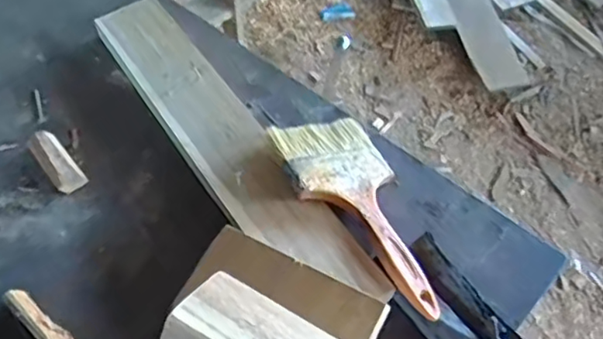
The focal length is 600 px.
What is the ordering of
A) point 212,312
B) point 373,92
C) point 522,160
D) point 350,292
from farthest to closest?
point 373,92 → point 522,160 → point 350,292 → point 212,312

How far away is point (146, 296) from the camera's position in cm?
42.7

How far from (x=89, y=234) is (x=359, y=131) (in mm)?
237

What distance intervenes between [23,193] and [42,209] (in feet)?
0.084

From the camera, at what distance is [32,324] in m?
0.411

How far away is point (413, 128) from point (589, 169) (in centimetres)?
43.9

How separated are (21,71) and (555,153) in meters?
1.283

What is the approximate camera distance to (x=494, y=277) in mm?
442

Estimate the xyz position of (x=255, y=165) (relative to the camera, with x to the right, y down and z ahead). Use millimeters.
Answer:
(-37, -3, 480)

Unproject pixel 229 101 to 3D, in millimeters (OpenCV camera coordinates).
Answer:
(-64, -61, 526)

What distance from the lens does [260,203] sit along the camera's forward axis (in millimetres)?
458

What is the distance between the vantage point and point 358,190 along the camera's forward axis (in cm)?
46.2

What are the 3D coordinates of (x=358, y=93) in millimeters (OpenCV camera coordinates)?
(160, -215, 1673)

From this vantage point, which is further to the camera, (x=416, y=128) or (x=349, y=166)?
(x=416, y=128)

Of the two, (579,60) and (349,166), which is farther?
(579,60)

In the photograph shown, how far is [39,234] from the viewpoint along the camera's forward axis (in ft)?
1.548

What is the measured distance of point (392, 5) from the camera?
1.836 metres

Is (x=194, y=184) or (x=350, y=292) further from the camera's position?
(x=194, y=184)

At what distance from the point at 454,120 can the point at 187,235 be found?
1.228 metres

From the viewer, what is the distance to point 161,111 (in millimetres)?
524

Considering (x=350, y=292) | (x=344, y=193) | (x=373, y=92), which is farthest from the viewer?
(x=373, y=92)

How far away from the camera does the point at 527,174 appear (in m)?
1.455

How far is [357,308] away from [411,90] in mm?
1331
